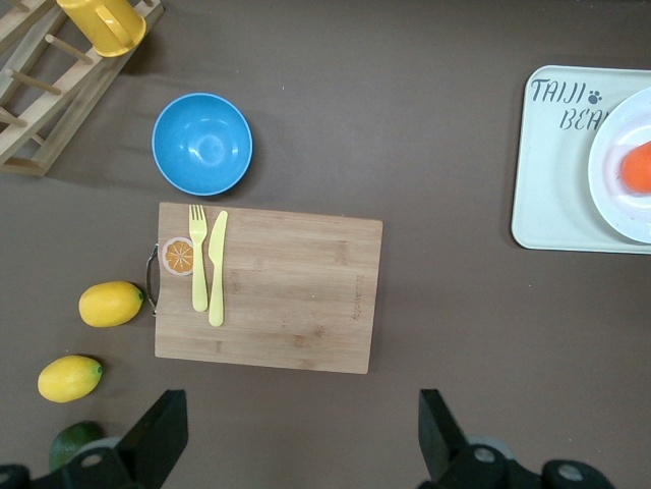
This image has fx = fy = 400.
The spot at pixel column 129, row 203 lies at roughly 58.9 centimeters from the camera.
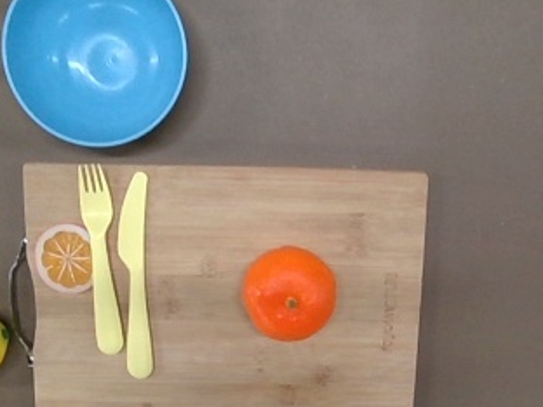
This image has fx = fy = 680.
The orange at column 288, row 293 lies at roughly 50.6 centimeters from the camera.
